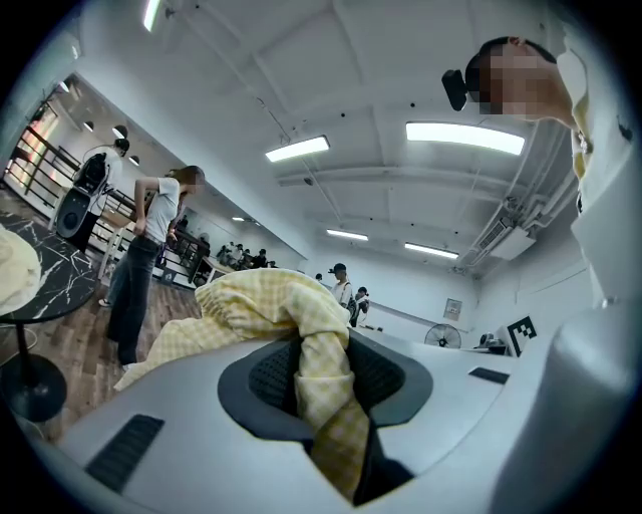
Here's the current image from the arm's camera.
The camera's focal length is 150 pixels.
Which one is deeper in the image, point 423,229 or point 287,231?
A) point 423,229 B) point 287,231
B
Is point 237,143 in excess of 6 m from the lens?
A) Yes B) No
B
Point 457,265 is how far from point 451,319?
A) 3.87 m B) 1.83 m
B
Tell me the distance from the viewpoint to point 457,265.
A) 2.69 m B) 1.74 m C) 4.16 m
C
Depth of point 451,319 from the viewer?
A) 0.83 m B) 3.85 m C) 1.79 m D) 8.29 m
B
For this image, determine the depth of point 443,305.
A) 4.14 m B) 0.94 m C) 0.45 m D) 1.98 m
A
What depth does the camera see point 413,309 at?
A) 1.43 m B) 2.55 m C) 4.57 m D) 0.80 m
C
